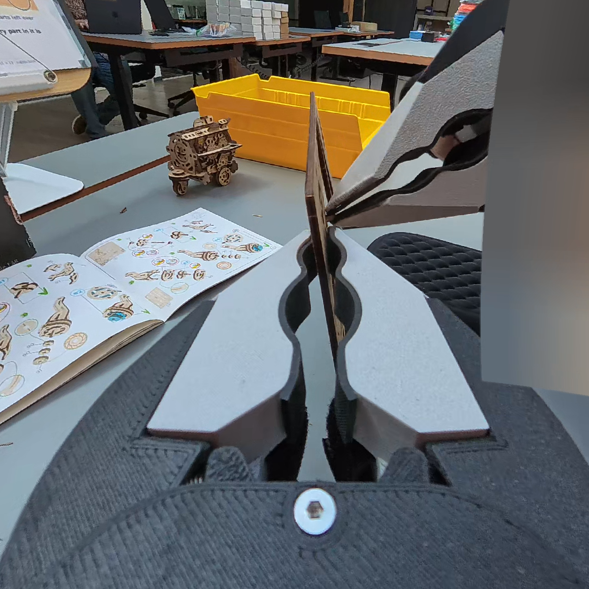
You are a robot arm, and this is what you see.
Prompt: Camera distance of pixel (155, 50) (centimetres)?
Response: 215.2 centimeters

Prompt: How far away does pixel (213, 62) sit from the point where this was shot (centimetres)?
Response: 283.2 centimeters

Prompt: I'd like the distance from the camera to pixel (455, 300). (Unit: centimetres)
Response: 30.7 centimeters

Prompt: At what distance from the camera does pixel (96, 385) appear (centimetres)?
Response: 26.5 centimeters

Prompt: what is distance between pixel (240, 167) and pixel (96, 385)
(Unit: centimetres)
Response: 41.9 centimeters

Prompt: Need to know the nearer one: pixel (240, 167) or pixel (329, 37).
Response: Pixel (240, 167)

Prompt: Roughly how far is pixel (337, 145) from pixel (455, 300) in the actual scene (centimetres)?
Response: 32.1 centimeters

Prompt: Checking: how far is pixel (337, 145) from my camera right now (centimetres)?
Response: 51.5 centimeters

